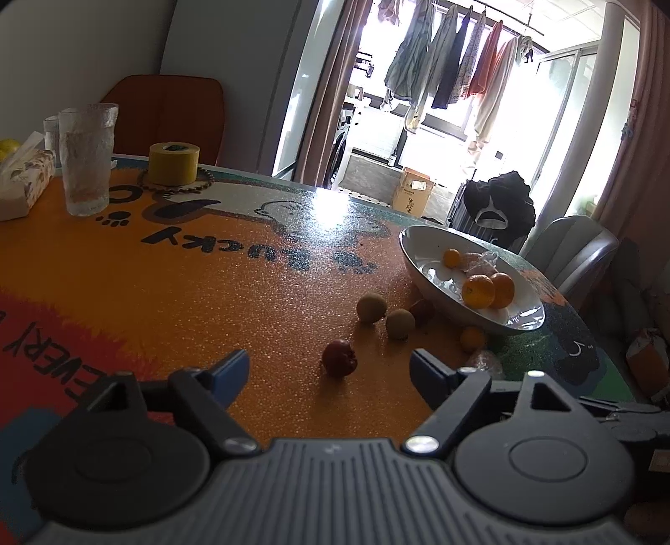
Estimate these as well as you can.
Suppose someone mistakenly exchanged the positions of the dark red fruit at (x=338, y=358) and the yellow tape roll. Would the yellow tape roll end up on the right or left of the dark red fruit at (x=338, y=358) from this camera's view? Right.
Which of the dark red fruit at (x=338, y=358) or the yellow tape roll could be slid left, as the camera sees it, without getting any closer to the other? The yellow tape roll.
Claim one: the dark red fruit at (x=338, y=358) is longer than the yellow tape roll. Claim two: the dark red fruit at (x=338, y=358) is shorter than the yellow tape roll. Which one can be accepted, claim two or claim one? Claim two.
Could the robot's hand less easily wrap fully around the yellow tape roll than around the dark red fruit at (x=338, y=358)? Yes.
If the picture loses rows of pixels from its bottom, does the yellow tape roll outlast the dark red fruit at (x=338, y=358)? Yes.
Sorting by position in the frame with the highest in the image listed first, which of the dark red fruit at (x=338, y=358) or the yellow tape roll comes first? The yellow tape roll.
